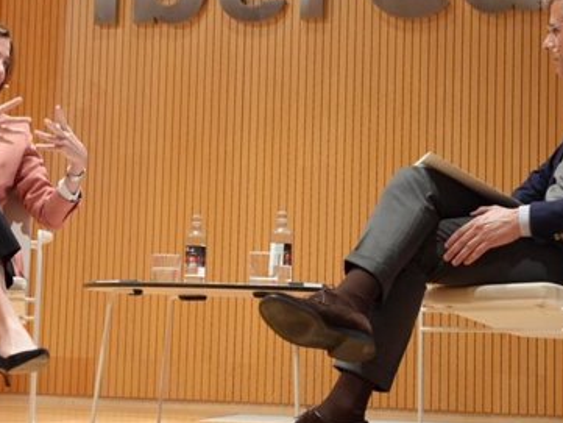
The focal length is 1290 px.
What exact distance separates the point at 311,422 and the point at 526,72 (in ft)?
9.85

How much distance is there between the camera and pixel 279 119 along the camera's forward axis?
19.6ft

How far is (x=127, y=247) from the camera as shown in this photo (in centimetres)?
608

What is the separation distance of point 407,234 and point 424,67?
2832 millimetres

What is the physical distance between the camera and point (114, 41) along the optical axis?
6.16 meters

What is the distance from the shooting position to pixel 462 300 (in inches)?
134

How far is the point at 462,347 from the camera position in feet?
18.8

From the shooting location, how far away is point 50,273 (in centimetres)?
613

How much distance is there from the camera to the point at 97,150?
20.1 ft

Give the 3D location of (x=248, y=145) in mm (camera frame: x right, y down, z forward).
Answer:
(-154, -307, 6015)

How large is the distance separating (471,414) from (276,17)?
202 cm

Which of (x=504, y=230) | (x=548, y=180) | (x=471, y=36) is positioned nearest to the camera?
(x=504, y=230)

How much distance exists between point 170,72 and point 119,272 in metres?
0.98

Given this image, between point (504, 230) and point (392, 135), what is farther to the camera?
point (392, 135)

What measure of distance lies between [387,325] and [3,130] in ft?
4.67

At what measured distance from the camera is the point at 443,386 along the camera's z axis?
572 centimetres

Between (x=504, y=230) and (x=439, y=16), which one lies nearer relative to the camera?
(x=504, y=230)

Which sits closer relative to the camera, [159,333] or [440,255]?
[440,255]

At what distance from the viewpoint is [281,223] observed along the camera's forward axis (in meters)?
5.02

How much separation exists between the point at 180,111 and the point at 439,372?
1.71 metres

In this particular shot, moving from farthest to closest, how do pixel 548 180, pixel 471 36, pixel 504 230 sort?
1. pixel 471 36
2. pixel 548 180
3. pixel 504 230

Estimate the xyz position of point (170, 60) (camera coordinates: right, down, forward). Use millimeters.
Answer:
(-529, -722, 6108)

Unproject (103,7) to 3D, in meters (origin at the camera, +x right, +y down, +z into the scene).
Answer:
(-0.86, -0.98, 6.14)
